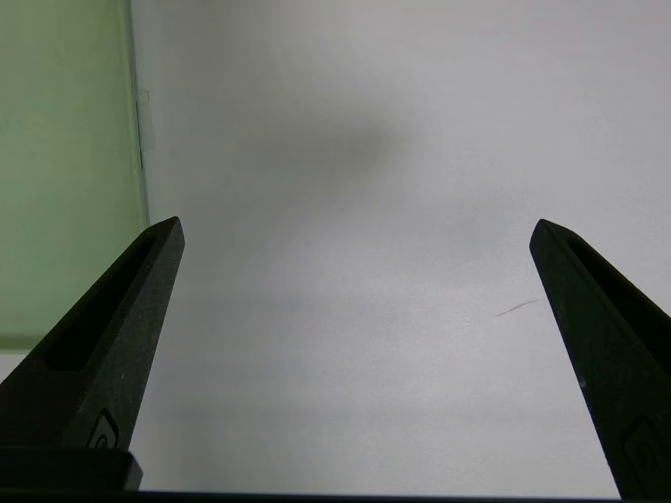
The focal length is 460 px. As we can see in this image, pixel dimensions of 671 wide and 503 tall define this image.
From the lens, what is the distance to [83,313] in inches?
3.16

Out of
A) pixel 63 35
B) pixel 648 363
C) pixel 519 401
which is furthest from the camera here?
pixel 519 401

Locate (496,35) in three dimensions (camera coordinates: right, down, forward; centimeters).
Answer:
(8.0, -10.8, 22.9)

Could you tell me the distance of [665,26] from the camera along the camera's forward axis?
22.8 cm

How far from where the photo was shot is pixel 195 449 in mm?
269

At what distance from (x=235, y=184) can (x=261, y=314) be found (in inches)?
2.88

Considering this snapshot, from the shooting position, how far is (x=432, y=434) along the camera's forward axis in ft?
0.870

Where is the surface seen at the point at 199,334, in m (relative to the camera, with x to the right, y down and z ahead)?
(-0.078, 0.048, 0.257)

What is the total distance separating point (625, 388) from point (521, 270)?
7.01 inches

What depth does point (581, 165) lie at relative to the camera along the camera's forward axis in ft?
0.783

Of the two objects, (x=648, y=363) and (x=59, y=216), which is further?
(x=59, y=216)

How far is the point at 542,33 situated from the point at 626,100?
0.179 ft

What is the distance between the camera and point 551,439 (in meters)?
0.265

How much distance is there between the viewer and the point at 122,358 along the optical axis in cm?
7.9

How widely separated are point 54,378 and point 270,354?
19.5 cm

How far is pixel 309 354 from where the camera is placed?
0.258 m

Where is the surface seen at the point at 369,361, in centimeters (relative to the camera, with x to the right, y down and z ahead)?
(1.9, 6.3, 25.8)

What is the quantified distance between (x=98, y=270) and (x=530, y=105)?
24.9cm

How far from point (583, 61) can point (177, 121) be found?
0.210 metres

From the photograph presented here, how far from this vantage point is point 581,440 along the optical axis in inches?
10.40

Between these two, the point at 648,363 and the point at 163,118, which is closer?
the point at 648,363

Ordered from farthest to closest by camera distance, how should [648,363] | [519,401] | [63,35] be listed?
[519,401] → [63,35] → [648,363]

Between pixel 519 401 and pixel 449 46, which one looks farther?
pixel 519 401
